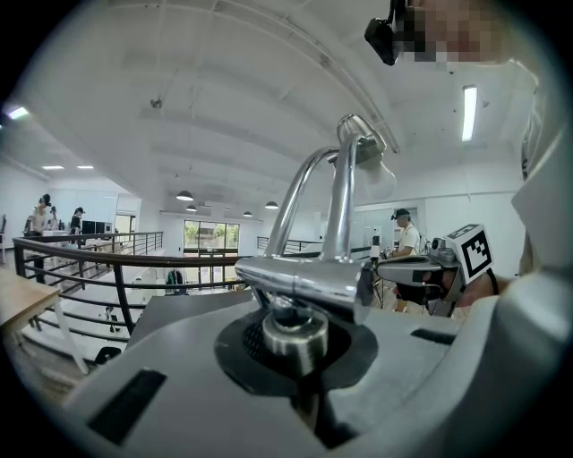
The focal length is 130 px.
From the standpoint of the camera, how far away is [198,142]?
10.316ft

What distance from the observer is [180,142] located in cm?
295.4

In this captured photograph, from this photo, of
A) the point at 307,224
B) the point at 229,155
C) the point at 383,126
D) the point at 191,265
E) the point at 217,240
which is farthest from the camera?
the point at 217,240

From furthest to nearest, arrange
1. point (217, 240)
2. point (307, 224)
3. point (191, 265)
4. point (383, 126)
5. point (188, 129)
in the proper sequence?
point (217, 240) → point (307, 224) → point (188, 129) → point (383, 126) → point (191, 265)

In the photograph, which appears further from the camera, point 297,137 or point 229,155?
point 229,155

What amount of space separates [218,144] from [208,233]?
19.239 ft

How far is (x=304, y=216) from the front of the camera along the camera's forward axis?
5944 mm

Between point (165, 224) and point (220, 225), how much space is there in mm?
3367

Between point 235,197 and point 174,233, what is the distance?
170.98 inches

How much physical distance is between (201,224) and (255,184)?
434.9 centimetres

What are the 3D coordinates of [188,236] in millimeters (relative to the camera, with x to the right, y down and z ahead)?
(-5983, 487, 7053)

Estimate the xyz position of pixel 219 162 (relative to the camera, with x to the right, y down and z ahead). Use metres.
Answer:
(-2.399, -2.338, 4.186)

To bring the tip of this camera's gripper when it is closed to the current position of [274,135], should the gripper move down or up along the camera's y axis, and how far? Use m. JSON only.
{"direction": "up", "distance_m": 2.506}

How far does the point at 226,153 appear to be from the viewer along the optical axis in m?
3.871

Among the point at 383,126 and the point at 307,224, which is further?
the point at 307,224

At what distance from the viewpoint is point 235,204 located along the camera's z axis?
24.969 ft

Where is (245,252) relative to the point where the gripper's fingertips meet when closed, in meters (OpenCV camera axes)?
(-2.635, 1.457, 8.013)

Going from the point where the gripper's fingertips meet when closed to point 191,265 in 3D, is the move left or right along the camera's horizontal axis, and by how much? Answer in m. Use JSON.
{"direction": "left", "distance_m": 0.797}

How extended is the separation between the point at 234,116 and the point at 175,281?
934.7 centimetres

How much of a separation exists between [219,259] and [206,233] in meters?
7.914

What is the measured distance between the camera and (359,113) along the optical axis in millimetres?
2018

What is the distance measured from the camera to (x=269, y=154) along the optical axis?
13.109ft

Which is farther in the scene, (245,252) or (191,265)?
(245,252)

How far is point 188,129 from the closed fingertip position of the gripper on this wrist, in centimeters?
441.9

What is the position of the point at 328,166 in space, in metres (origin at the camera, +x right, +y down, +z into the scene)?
(1.477, -2.280, 4.612)

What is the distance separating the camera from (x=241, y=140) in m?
3.287

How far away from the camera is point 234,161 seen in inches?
172.78
